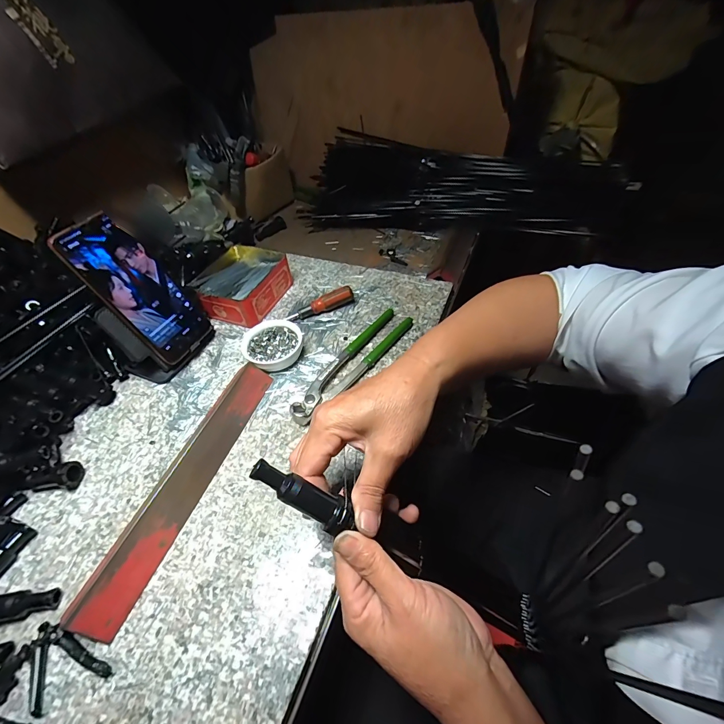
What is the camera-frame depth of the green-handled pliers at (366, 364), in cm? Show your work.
Edge pixels: (299, 425), (409, 317)
Real span across the line of sight ≈ 18.5 cm
Span in pixels = sqrt((409 - 299)^2 + (425 - 317)^2) = 154 px
Focal length ≈ 350 px
Distance from the camera = focal length * real span / span in pixels = 350 * 18.5 / 154 = 42.0 cm
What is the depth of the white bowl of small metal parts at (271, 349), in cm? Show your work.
Edge pixels: (240, 346), (303, 346)
Real span across the line of sight ≈ 7.8 cm
Span in pixels = 303 - 240 = 63 px
Distance from the camera = focal length * real span / span in pixels = 350 * 7.8 / 63 = 43.3 cm
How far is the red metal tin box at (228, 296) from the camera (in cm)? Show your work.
Edge pixels: (210, 317), (283, 253)
Real span across the line of sight ≈ 14.3 cm
Span in pixels = sqrt((283 - 210)^2 + (317 - 253)^2) = 97 px
Distance from the camera = focal length * real span / span in pixels = 350 * 14.3 / 97 = 51.6 cm
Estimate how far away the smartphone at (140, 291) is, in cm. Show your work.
Edge pixels: (75, 224), (195, 351)
Real span across the line of sight ≈ 19.9 cm
Span in pixels = sqrt((195 - 75)^2 + (351 - 224)^2) = 175 px
Distance from the camera = focal length * real span / span in pixels = 350 * 19.9 / 175 = 39.8 cm
